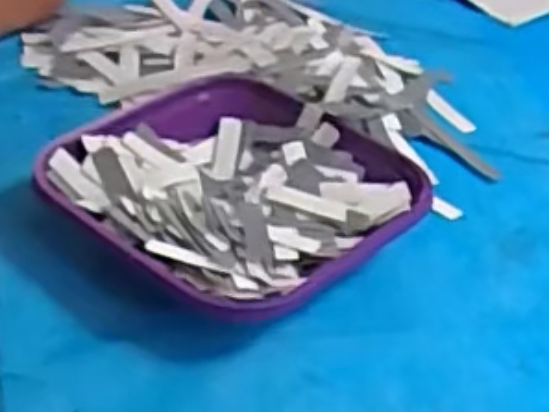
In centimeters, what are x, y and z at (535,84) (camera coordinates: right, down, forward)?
(20.2, -9.4, 81.1)

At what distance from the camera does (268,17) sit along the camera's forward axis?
32.20 inches

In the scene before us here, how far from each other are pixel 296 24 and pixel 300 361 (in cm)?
34.5

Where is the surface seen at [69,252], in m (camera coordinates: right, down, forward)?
(-0.111, 0.025, 0.561)

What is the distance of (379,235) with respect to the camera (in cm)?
58.4

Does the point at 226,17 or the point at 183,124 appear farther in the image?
the point at 226,17

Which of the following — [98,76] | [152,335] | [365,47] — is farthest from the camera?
[365,47]

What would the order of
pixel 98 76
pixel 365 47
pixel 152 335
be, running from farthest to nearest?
pixel 365 47, pixel 98 76, pixel 152 335

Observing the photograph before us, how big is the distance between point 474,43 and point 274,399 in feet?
1.47

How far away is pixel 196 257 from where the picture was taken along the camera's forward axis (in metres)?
0.54

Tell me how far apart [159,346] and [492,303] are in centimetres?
19.5

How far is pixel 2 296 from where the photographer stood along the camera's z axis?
1.808 ft

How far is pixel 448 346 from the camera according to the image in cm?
55.5

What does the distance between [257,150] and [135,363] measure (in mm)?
188

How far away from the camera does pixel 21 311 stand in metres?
0.54

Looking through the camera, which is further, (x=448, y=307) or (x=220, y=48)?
(x=220, y=48)

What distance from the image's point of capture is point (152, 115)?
25.83 inches

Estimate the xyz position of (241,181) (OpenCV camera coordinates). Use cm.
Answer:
(-2.0, -1.4, 61.9)

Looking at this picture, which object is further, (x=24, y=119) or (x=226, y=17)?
(x=226, y=17)

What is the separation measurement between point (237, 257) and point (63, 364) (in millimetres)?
109

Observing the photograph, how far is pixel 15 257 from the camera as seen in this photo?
22.50 inches

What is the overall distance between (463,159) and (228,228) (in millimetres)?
213

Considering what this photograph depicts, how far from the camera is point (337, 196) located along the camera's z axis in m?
0.60
